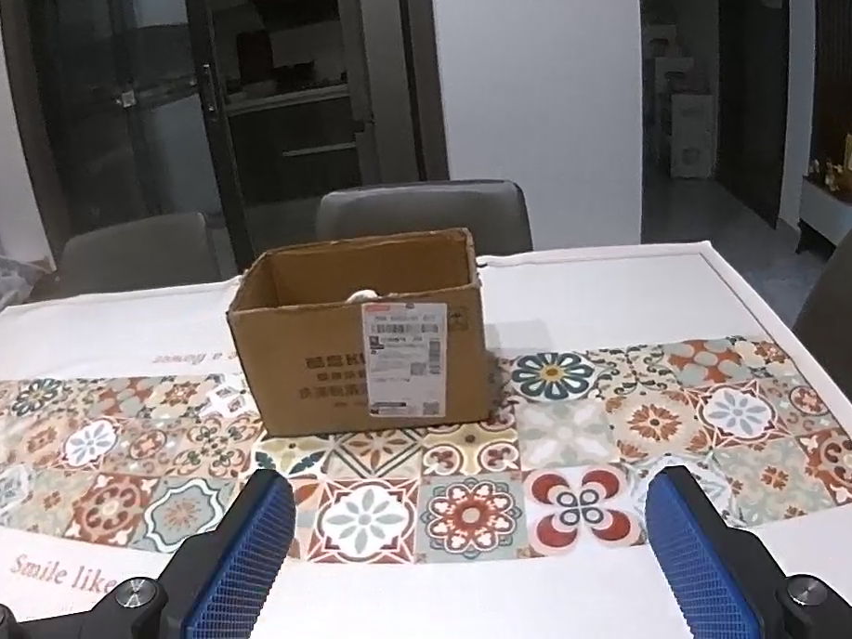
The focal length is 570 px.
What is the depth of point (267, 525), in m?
0.098
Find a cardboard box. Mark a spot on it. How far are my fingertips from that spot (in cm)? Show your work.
Where the fingertips would meet: pixel (473, 478), depth: about 12.9 cm
Cardboard box: pixel (308, 353), depth: about 50.8 cm
Forward = object depth - fingertip depth = 50.8 - 12.9 = 37.9 cm
Right of the fingertips: about -14.7 cm
Down from the fingertips: about -0.7 cm
Distance = sqrt(forward^2 + right^2 + down^2) = sqrt(37.9^2 + (-14.7)^2 + (-0.7)^2) = 40.7 cm
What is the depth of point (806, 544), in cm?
37.8
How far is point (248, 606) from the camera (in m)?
0.086
